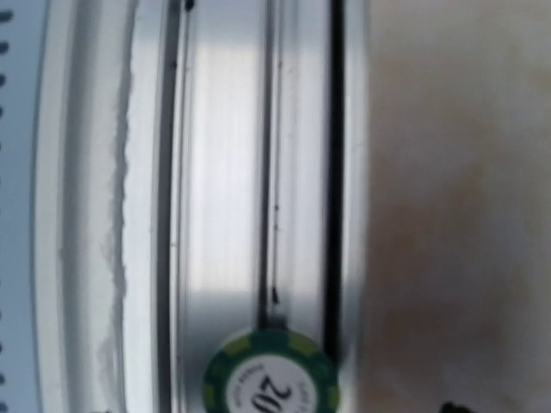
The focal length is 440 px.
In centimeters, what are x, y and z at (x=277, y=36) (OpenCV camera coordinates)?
(0.2, -4.8, 11.8)

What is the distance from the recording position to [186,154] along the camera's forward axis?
4.77 inches

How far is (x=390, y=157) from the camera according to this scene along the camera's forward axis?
11.8 cm

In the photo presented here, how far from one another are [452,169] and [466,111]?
0.017 m

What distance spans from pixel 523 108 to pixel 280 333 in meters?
0.095

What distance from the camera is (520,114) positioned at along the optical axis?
11.5 centimetres

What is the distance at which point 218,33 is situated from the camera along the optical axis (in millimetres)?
120

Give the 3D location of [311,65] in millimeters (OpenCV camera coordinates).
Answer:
(11, -39, 118)

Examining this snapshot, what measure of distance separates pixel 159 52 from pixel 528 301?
0.130 m

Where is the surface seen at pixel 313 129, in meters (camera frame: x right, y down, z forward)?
(0.012, -0.021, 0.119)

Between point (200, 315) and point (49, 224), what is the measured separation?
5.3cm

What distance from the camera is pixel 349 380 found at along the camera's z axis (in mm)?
120

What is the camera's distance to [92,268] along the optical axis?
12.3 centimetres

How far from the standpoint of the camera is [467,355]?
117 millimetres

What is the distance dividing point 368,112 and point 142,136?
6.4 centimetres

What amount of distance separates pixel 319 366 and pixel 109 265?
67 mm

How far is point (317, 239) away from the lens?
0.391 ft

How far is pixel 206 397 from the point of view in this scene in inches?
4.70
